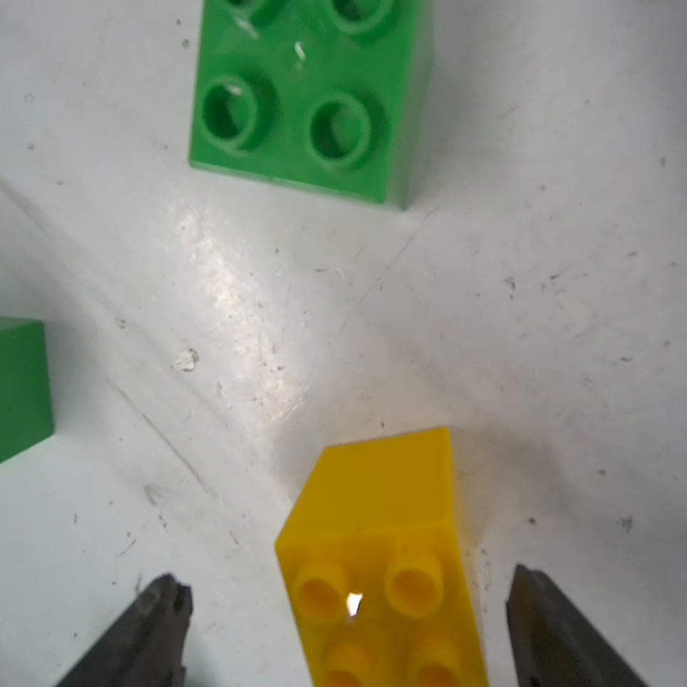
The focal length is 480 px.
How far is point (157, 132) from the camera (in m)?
0.113
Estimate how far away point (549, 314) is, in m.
0.104
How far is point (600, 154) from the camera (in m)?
0.096
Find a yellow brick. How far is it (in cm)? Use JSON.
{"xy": [384, 568], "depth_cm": 7.9}
